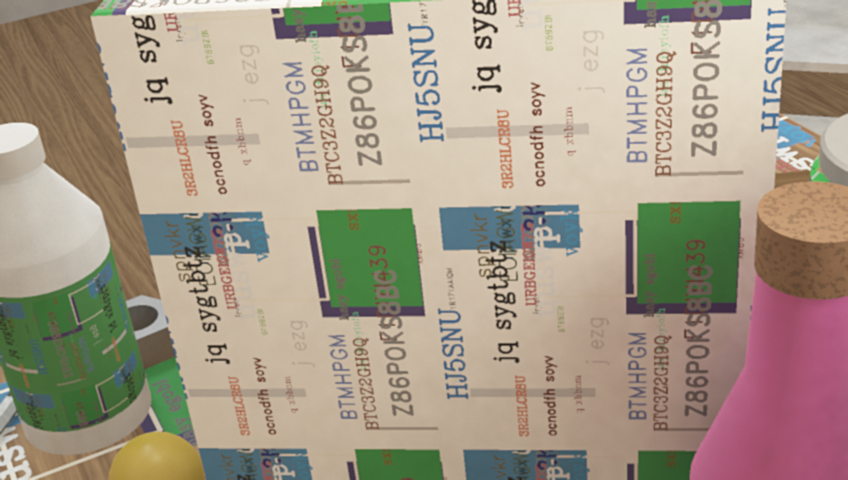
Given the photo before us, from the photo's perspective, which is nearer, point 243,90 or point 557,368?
point 243,90

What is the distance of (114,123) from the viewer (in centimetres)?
261.0

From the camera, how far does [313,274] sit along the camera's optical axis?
1.260ft

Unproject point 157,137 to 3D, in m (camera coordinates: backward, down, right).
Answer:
(-0.364, -0.030, -0.077)

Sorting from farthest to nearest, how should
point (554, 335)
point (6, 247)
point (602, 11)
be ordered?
point (6, 247)
point (554, 335)
point (602, 11)

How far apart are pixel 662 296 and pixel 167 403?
0.348 meters

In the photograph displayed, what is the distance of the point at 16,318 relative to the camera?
0.577 m

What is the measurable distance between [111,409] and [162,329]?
66 millimetres

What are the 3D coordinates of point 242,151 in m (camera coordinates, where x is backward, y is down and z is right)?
(-0.363, -0.026, -0.053)

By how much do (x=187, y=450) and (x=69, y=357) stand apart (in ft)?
0.257

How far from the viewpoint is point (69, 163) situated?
2474 mm

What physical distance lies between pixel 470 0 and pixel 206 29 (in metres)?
0.073

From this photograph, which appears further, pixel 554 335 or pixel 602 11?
pixel 554 335

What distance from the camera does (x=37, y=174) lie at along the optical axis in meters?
0.567

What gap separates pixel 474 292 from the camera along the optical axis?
0.381 metres

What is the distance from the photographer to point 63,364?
1.941 feet

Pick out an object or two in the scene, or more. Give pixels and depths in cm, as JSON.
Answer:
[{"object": "bottle", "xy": [62, 309], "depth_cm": 57.8}]

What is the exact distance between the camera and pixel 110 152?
8.195 feet
